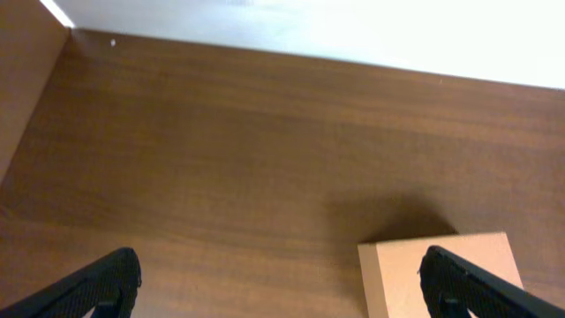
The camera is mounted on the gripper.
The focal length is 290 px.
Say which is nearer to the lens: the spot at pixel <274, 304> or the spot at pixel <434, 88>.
spot at pixel <274, 304>
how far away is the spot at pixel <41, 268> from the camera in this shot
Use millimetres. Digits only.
486
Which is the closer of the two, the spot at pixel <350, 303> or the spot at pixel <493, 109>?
spot at pixel <350, 303>
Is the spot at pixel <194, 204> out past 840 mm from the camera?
no
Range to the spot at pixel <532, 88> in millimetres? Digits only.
623
